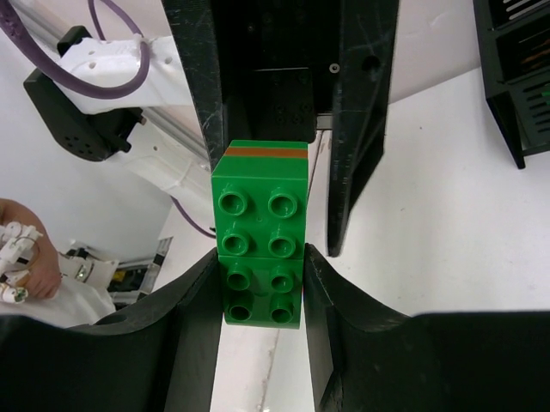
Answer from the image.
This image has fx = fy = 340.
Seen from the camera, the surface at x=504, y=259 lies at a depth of 37.2 cm.
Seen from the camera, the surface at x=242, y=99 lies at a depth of 17.8 cm.
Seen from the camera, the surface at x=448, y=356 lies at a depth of 3.1 cm.
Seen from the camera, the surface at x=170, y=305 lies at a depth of 8.3 cm.
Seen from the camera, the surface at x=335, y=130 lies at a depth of 14.4 cm.
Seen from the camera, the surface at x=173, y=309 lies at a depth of 8.1 cm.
